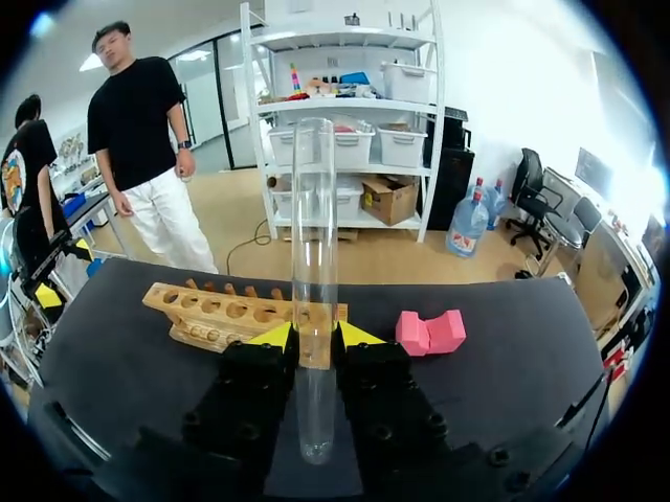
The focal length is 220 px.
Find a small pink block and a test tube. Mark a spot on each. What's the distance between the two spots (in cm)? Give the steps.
Small pink block: at (445, 328), depth ≈ 21.6 cm
Test tube: at (315, 217), depth ≈ 10.5 cm
Difference across the image ≈ 18.7 cm
Depth difference = 21.6 - 10.5 = 11.1 cm
Total distance = sqrt(difference across the image^2 + depth difference^2) = sqrt(18.7^2 + 11.1^2) = 21.7 cm
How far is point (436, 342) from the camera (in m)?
0.215
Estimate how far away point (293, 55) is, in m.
1.220
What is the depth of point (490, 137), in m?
1.339
